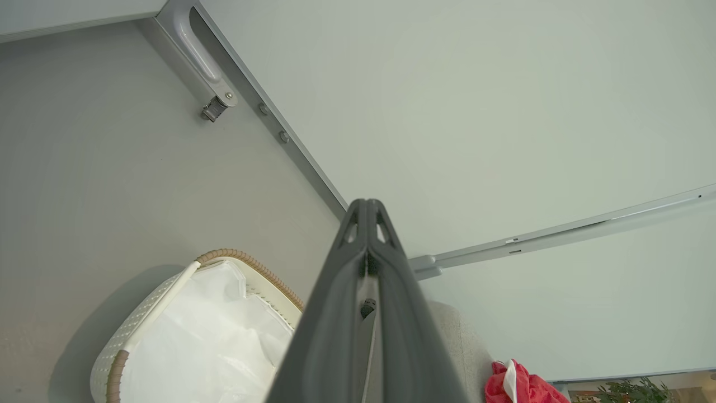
1. which is nearer, pixel <494, 323> or pixel <100, 109>
pixel <100, 109>
2. Depth estimate for pixel <263, 87>, please. [centimetres]
around 74 cm
3. Quick one: depth of pixel <429, 249>, in centimetres?
around 97 cm
4. What's the camera depth reading for pixel <519, 259>, in centimetres?
around 93 cm
5. Estimate the camera's range to pixel <142, 329>. [centimetres]
around 29 cm
6. How far off is pixel <519, 259> from pixel <429, 249>, in centimetres?
around 31 cm
